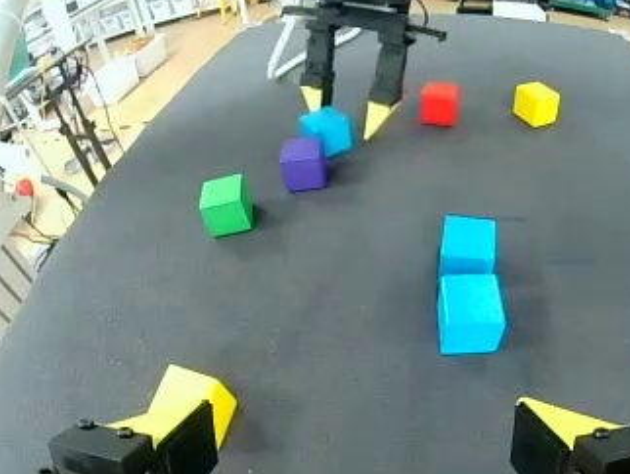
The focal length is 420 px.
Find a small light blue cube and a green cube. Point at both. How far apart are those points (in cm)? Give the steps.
Small light blue cube: pixel (468, 308), depth ≈ 19.6 cm
Green cube: pixel (224, 196), depth ≈ 26.5 cm
Difference across the image ≈ 16.2 cm
Depth difference = 26.5 − 19.6 = 6.9 cm
Distance = √(difference across the image² + depth difference²) = √(16.2² + 6.9²) = 17.6 cm
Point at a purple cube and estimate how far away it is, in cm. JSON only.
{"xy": [302, 165], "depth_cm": 29.1}
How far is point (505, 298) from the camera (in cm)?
23.3
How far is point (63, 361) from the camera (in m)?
0.216
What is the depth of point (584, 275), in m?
0.240
